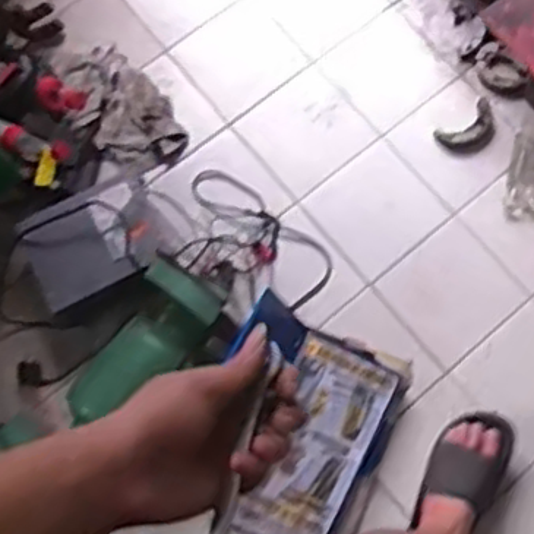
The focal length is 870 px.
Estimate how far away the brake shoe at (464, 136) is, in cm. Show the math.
Opposite edges: (435, 141), (490, 102)
True size across the view: about 12.5 cm
Size in pixels = sqrt((490 - 435)^2 + (141 - 102)^2) = 67 px
Distance from the camera = focal length * true size / size in pixels = 870 * 12.5 / 67 = 162.3 cm
